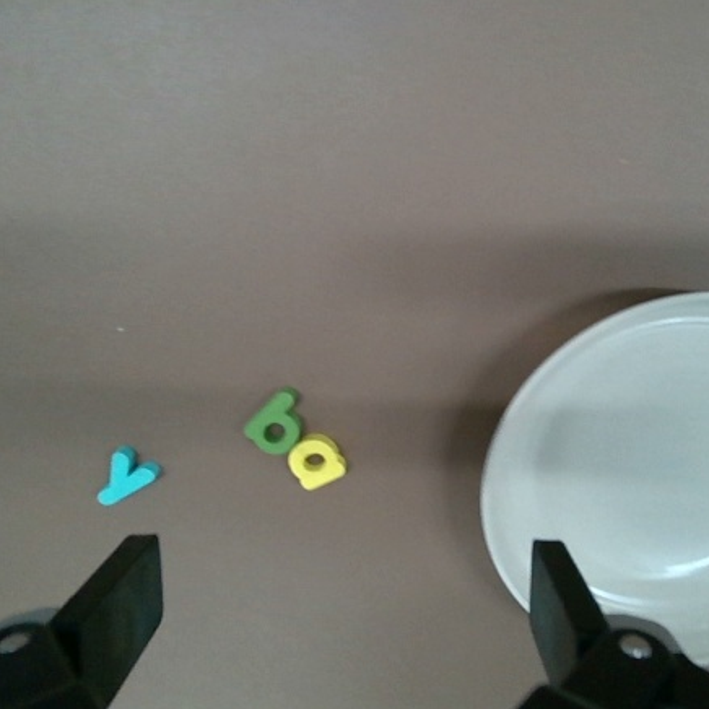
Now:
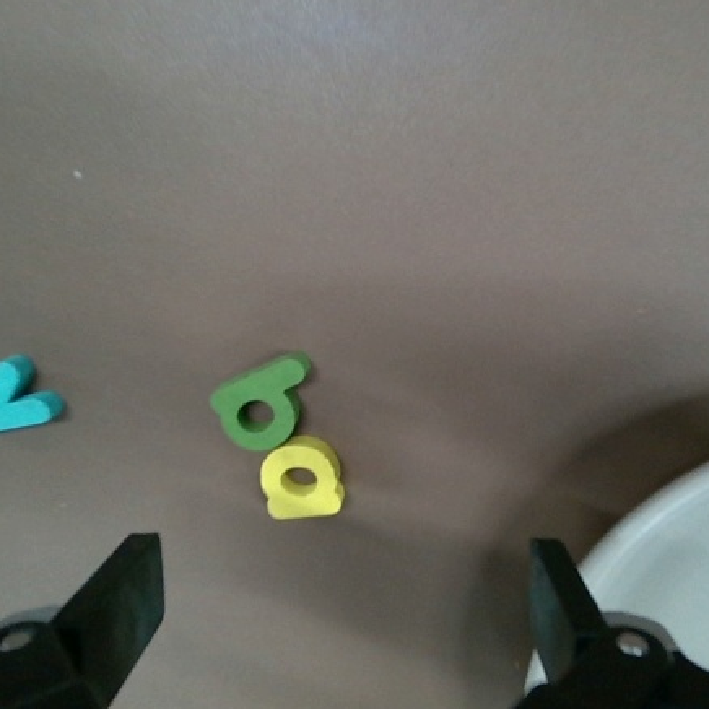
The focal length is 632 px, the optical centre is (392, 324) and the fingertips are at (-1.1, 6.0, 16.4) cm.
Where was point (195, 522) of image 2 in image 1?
[263, 509]
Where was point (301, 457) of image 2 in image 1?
[311, 448]
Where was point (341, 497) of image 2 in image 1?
[343, 463]
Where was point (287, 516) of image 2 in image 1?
[315, 486]
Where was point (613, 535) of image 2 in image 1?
[505, 418]
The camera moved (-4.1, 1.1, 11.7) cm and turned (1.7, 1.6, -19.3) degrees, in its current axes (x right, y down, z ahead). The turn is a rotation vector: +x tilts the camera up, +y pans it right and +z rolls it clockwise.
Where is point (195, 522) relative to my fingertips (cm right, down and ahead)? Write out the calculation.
Same point in image 1: (263, 509)
Lens distortion: small
Corrected for the turn = (263, 509) rotated by (-1.7, -1.6, 19.3) degrees = (186, 474)
Shift in y = 474 − 522 = -48 px
Pixels from centre = 474 − 324 = 150 px
Depth = (focal length × move down − pixels from centre × move ahead) ÷ shift = (632 × 1.1 − 150 × 11.7) ÷ (-48) = (695.2 − 1755) ÷ (-48) = -1059.8 ÷ (-48) = 22.1 cm
Right of the camera = (x − centre x) × depth ÷ focal length = (195 − 392) × 22.1 ÷ 632 = -6.9 cm
Down from the camera = (y − centre y) × depth ÷ focal length = (522 − 324) × 22.1 ÷ 632 = 6.9 cm
Offset = (right, down, depth) − fingertips = (-6.9, 6.9, 22.1) − (-1.1, 6.0, 16.4) = (-5.8, 0.9, 5.7) cm
Between the fingers? no
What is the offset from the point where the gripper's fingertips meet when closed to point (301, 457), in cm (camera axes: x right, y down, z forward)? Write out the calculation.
Same point in image 1: (311, 448)
Lens distortion: small
Corrected for the turn = (311, 448) rotated by (-1.7, -1.6, 19.3) degrees = (253, 431)
Shift in x = 253 − 301 = -48 px
Pixels from centre = 253 − 392 = -139 px
Depth = (focal length × move right − pixels from centre × move ahead) ÷ shift = (632 × (-4.1) − (-139) × 11.7) ÷ (-48) = (-2591.2 − (-1626.3)) ÷ (-48) = -964.9 ÷ (-48) = 20.1 cm
Right of the camera = (x − centre x) × depth ÷ focal length = (301 − 392) × 20.1 ÷ 632 = -2.9 cm
Down from the camera = (y − centre y) × depth ÷ focal length = (457 − 324) × 20.1 ÷ 632 = 4.2 cm
Offset = (right, down, depth) − fingertips = (-2.9, 4.2, 20.1) − (-1.1, 6.0, 16.4) = (-1.8, -1.8, 3.7) cm
Between the fingers? no
